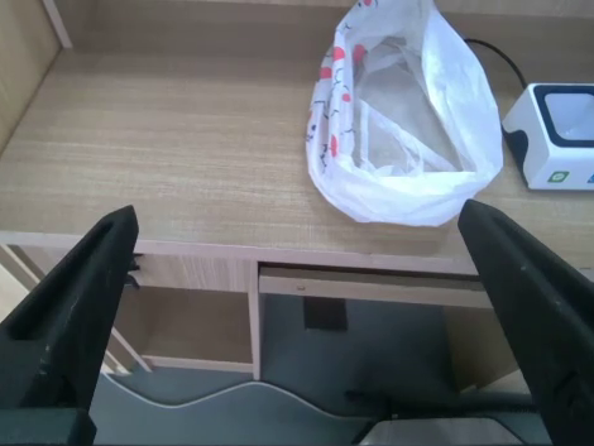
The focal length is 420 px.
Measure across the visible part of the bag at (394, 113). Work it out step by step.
Real size ≈ 19.8 cm
Edges: (311, 113), (498, 113)
Size in the image = 498 - 311 = 187 px
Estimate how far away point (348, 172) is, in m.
0.386
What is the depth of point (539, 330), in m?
0.092
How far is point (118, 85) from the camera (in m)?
0.555
